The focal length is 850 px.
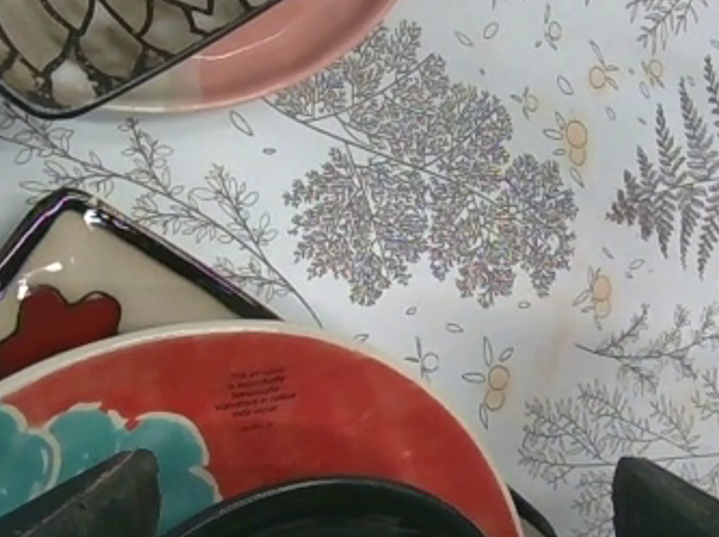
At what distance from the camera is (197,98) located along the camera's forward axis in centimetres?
23.0

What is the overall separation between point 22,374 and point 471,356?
0.159 metres

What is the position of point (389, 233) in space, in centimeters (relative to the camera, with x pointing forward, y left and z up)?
(27.8, -1.0, 1.1)

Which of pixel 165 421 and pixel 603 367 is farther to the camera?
pixel 603 367

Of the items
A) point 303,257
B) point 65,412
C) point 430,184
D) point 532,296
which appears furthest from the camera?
point 532,296

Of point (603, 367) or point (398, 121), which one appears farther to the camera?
point (603, 367)

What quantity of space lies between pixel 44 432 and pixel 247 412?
0.169ft

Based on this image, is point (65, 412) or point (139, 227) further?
point (139, 227)

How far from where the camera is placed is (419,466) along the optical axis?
0.811ft

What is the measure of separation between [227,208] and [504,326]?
11.2cm

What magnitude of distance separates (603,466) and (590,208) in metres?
0.104

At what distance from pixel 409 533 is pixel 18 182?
0.436 ft

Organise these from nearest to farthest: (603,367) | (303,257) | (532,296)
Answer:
(303,257)
(532,296)
(603,367)

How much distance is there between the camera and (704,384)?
366 millimetres

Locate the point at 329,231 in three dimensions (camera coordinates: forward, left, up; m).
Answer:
(0.266, 0.009, 0.011)

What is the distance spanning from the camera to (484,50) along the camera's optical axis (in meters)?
0.297

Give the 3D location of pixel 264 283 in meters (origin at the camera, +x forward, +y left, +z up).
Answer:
(0.254, 0.028, -0.005)

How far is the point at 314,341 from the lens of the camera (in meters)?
0.220

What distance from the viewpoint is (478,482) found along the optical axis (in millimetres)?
252

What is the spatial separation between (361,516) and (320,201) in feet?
0.332

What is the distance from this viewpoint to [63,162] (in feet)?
0.737

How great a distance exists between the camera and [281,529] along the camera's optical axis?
19.6 cm

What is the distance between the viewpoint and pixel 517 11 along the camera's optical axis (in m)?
0.304
